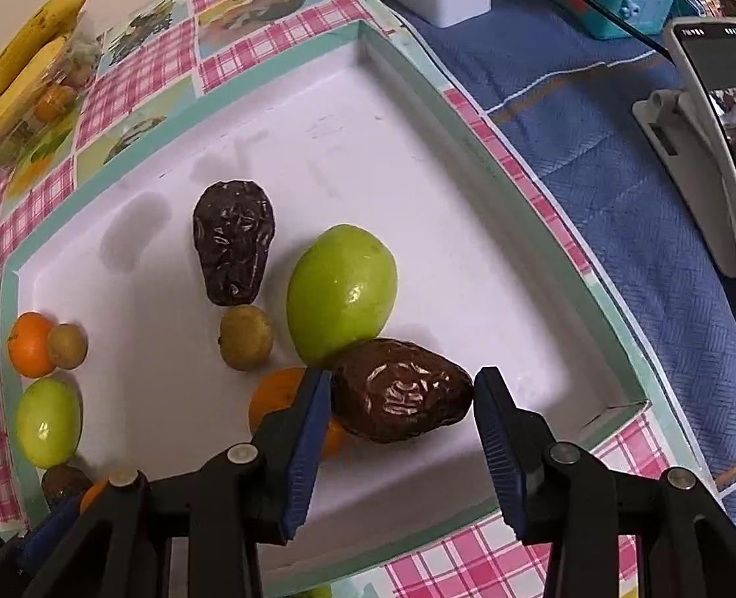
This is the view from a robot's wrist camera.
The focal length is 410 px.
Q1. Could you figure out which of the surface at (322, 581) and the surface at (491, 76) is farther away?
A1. surface at (491, 76)

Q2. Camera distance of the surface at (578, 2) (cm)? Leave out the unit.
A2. 18.2

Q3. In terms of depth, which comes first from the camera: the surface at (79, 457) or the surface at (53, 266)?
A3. surface at (79, 457)

